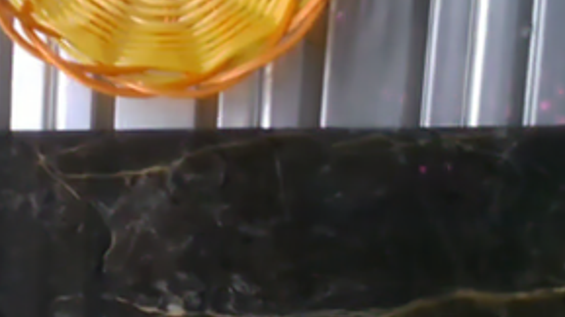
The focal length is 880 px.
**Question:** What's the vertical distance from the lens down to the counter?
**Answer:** 341 millimetres

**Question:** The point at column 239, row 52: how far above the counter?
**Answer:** 32 millimetres

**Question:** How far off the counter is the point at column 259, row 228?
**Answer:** 0 millimetres

